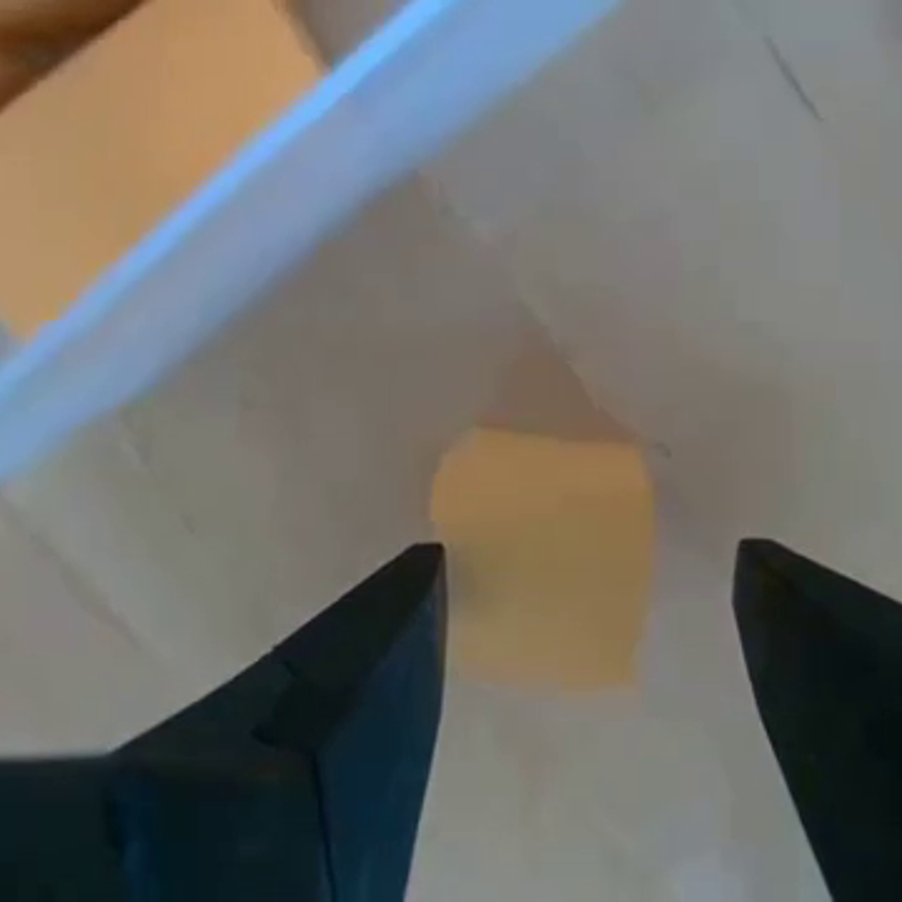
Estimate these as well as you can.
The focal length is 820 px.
end effector tip to the orange block near (542, 554) distance = 16 mm.
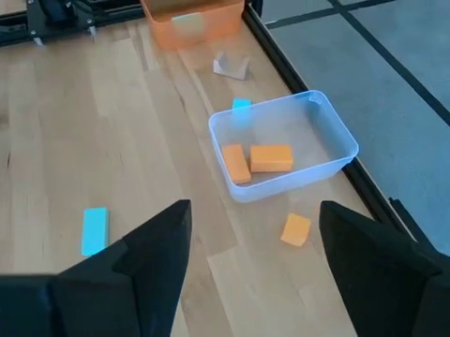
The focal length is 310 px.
end effector tip to the loose orange block distance = 307 mm.
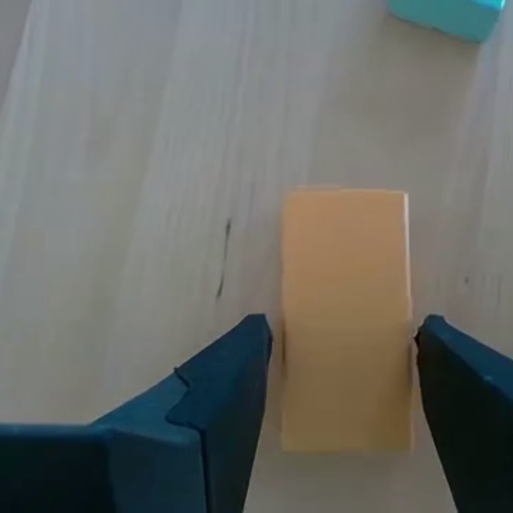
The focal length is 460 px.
end effector tip to the light orange block near (346, 308) distance = 9 mm.
